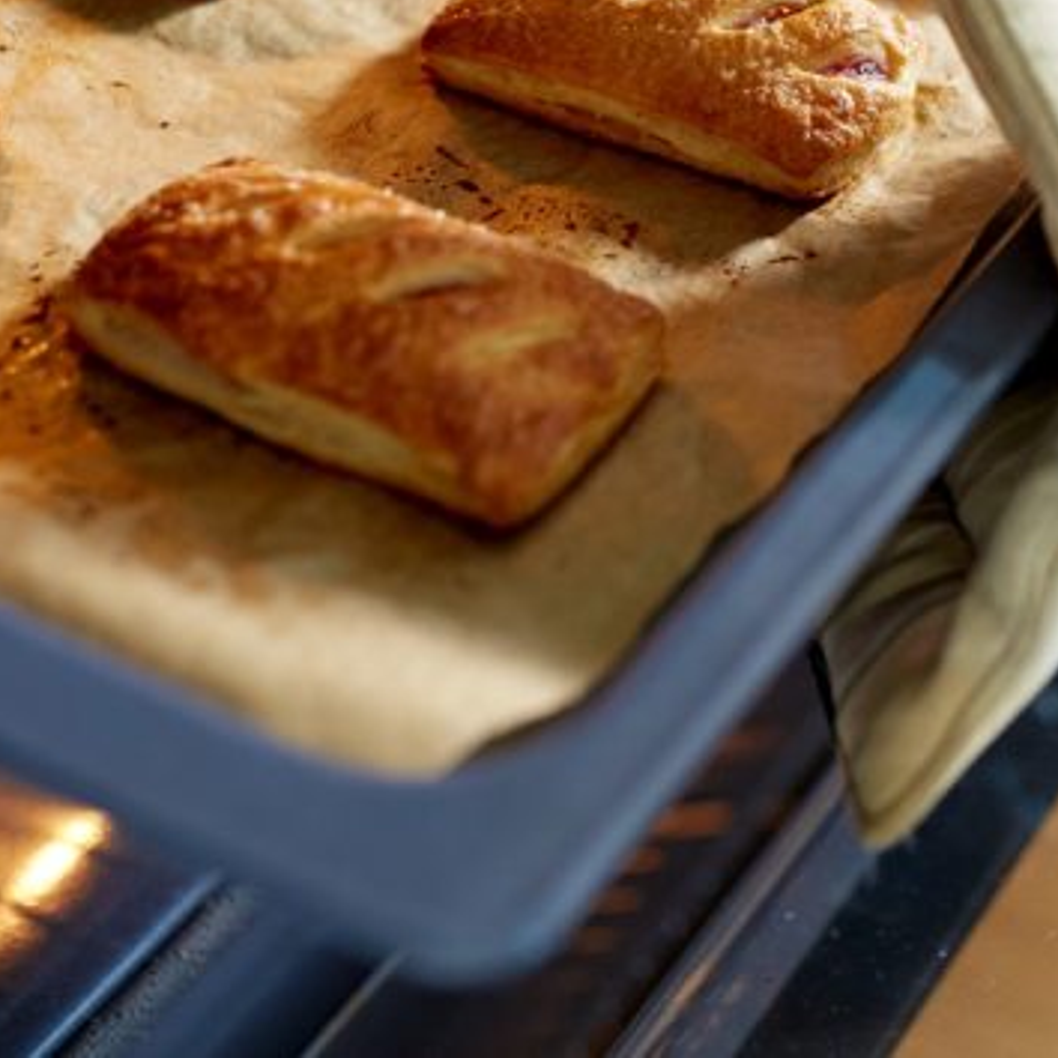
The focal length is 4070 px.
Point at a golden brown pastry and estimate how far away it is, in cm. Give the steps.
Location: (369, 336)
Endpoints: (88, 258), (632, 407)
Span in pixels = sqrt((632 - 88)**2 + (407 - 258)**2) = 564 px
Actual span ~ 11.5 cm
Depth = focal length * actual span / span in pixels = 4070 * 11.5 / 564 = 83.0 cm
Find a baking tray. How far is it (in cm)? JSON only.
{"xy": [67, 691], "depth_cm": 70.7}
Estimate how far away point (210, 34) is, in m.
0.995
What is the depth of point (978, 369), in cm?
79.8
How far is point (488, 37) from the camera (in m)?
0.952
